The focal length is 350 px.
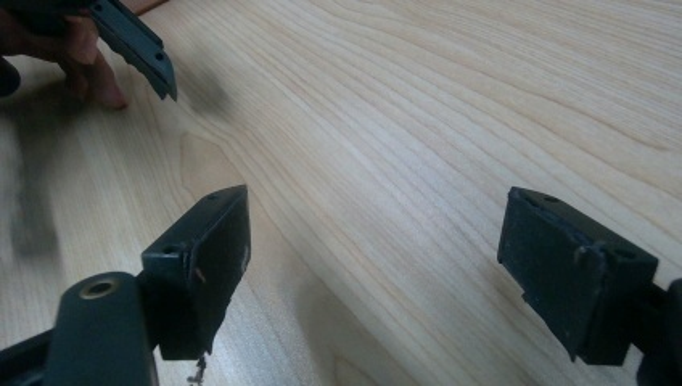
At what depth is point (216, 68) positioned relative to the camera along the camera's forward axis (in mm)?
197

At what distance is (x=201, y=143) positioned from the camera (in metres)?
0.165

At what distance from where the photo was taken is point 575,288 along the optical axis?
6.7 centimetres

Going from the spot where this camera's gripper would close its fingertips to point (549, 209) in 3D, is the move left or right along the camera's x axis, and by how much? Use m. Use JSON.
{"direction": "right", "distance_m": 0.037}

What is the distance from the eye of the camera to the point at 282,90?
175 mm

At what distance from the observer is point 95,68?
0.613ft

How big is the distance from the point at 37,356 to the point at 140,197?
0.366 ft

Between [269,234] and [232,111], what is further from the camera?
[232,111]

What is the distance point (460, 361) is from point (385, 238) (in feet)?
0.142

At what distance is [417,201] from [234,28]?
16.9 centimetres

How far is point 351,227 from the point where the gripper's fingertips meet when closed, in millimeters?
16

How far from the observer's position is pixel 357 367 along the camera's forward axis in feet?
0.332

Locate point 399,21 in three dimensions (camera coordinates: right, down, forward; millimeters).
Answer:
(32, -93, 189)

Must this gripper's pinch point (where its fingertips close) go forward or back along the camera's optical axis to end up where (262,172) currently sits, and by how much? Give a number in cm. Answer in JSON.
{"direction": "forward", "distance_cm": 3.6}

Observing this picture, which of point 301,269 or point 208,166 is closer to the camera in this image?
point 301,269

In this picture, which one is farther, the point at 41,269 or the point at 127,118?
the point at 127,118

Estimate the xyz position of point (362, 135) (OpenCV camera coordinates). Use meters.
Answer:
(0.009, -0.024, 0.149)

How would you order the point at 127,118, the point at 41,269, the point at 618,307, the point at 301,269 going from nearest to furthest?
the point at 618,307 < the point at 301,269 < the point at 41,269 < the point at 127,118

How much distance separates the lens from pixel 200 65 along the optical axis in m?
0.202

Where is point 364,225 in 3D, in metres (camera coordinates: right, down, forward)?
(0.009, 0.012, 0.126)

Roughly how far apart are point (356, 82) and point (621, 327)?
0.137 meters

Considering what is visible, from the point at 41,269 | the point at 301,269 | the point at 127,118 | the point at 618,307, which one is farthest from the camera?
the point at 127,118

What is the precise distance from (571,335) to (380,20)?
0.177 meters

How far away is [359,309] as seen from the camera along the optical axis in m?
0.110

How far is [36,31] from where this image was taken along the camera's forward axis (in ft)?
0.510

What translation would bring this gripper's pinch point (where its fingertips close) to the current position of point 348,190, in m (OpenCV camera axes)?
(-0.006, -0.007, 0.023)
